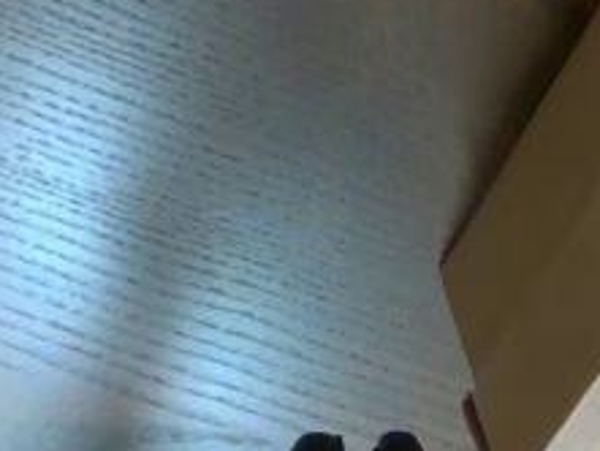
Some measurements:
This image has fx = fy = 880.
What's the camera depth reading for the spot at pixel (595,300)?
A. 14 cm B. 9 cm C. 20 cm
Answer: C
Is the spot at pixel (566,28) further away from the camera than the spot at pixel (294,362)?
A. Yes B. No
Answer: B
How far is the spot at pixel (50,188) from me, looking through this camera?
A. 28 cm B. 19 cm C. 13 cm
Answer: A
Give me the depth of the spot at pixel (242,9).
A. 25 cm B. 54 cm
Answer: A
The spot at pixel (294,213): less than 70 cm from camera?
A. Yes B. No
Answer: A
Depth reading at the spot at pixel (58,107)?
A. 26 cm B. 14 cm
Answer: A
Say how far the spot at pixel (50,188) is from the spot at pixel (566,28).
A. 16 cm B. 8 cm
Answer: A
